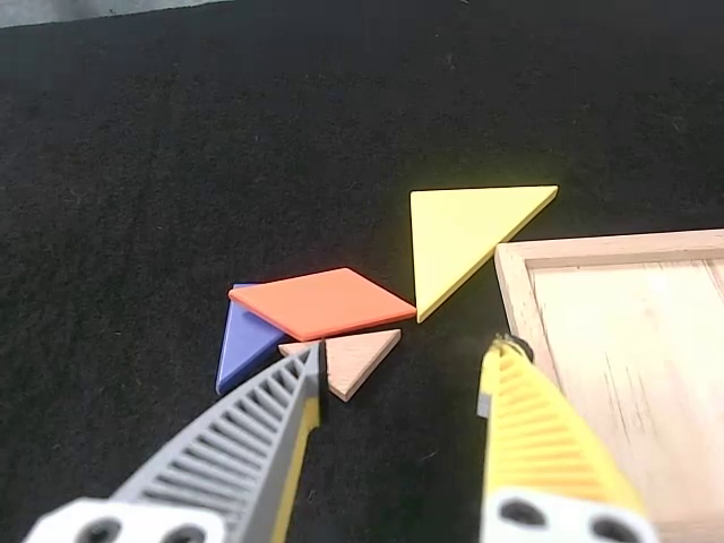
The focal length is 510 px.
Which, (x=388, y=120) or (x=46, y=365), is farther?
(x=388, y=120)

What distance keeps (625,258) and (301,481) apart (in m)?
0.154

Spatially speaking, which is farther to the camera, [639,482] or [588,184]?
[588,184]

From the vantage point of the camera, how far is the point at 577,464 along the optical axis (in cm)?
8.8

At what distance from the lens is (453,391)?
0.191 meters

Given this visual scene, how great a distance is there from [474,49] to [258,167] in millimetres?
156

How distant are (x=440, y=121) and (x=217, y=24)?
0.609 ft

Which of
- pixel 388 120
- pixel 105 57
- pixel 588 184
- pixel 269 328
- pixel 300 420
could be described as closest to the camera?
pixel 300 420

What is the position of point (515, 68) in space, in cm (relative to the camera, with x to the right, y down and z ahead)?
(9.7, -11.6, 30.3)

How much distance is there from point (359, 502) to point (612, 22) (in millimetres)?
314

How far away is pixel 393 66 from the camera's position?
316mm

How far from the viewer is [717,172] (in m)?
0.233

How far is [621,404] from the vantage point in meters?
0.182

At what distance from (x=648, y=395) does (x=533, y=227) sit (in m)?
0.082

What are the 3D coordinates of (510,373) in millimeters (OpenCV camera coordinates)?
(37, 25, 118)

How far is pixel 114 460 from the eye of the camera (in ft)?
0.618

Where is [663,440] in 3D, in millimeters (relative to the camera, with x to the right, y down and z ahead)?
(106, 59, 174)

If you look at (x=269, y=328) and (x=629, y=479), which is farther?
(x=269, y=328)

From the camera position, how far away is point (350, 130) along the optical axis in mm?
285

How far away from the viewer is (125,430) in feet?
0.639

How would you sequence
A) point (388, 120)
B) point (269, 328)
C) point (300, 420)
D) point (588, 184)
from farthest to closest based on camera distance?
1. point (388, 120)
2. point (588, 184)
3. point (269, 328)
4. point (300, 420)

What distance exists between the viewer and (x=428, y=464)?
178mm

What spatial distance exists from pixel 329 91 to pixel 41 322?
196 mm
